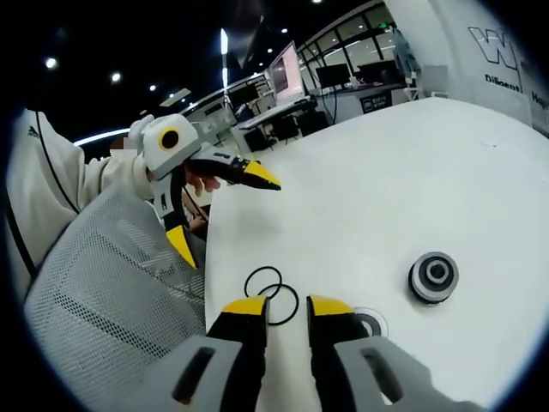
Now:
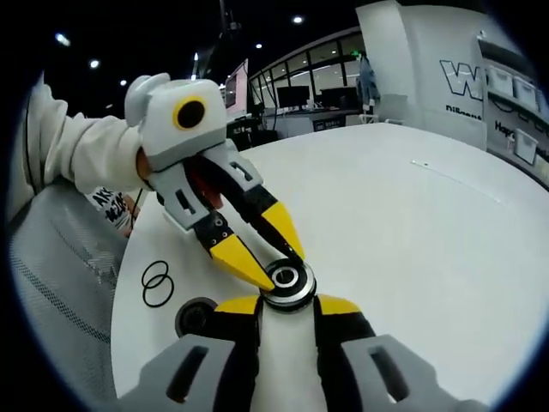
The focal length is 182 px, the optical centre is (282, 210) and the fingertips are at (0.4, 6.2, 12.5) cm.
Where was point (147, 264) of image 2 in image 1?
[250, 272]
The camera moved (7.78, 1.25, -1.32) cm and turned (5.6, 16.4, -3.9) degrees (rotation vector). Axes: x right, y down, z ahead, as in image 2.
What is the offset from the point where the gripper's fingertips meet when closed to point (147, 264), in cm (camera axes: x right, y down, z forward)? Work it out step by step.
In image 1: (250, 272)
Lens distortion: too large to triangulate
Depth by eye ≈ 17.8 cm
Right of the camera ≈ -17.3 cm
Down from the camera ≈ 6.9 cm
From the fingertips = (right, down, depth) - fingertips = (-17.3, 6.9, 17.8) - (0.4, 6.2, 12.5) = (-17.7, 0.7, 5.3) cm
Would closing now pinch that exact spot? no
